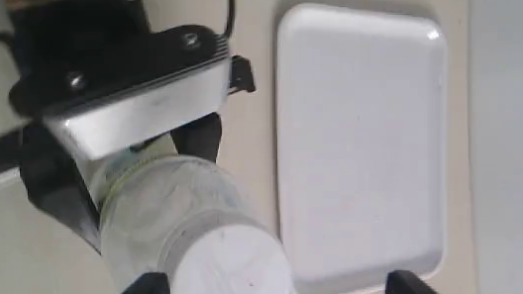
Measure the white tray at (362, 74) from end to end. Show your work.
True size ≈ 25.9 cm
Endpoints: (362, 12), (362, 293)
Apparent size = 293 − 12 = 281 px
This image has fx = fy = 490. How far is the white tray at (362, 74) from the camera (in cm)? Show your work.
Depth = focal length × true size ÷ apparent size = 490 × 25.9 ÷ 281 = 45.2 cm
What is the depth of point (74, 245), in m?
0.344
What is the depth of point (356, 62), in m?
0.450
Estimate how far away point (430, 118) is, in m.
0.499
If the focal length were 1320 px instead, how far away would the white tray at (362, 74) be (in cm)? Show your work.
Depth = focal length × true size ÷ apparent size = 1320 × 25.9 ÷ 281 = 121.7 cm
